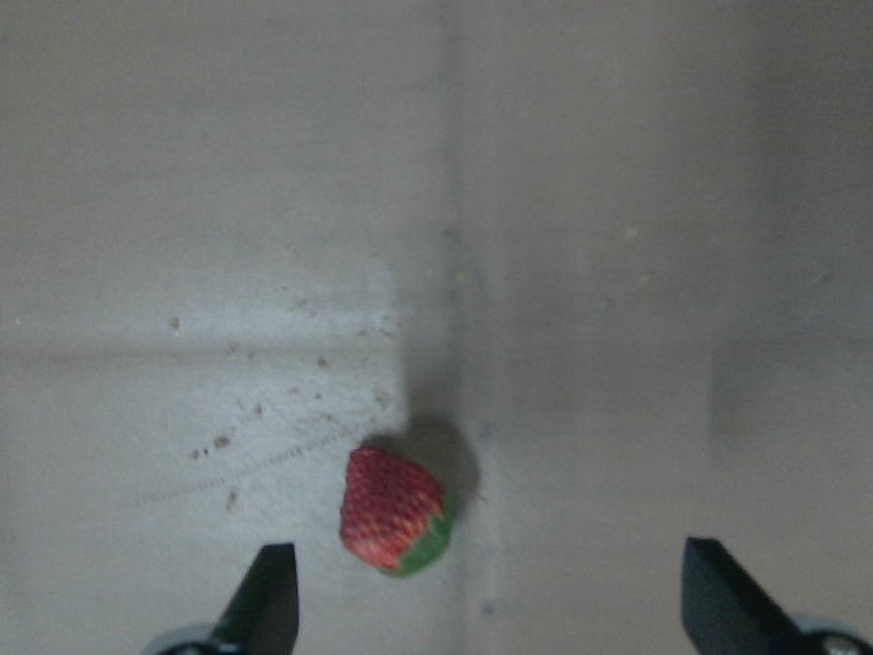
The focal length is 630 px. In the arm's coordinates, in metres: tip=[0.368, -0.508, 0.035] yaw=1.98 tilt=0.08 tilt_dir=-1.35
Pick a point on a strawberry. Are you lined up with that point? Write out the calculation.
Strawberry: at (396, 512)
Spot straight below the gripper: (488, 510)
Offset right in the picture ≈ -0.025 m
Offset up in the picture ≈ 0.008 m
Picture right, in the arm's axes = (cos(yaw), sin(yaw)) = (cos(1.98), sin(1.98)) = (-0.398, 0.917)
Picture up, in the arm's axes = (-sin(yaw), cos(yaw)) = (-0.917, -0.398)
Move = offset right × picture right + offset up × picture up = -0.025 × (-0.398, 0.917) + 0.008 × (-0.917, -0.398) = (0.003, -0.026) m
Target = tip + move = (0.368, -0.508) + (0.003, -0.026) = (0.371, -0.534) m
Distance to move = √(0.003² + (-0.026)²) = 0.026 m
Lined up (within 0.02 m)? 0.026 ≥ 0.02, so no
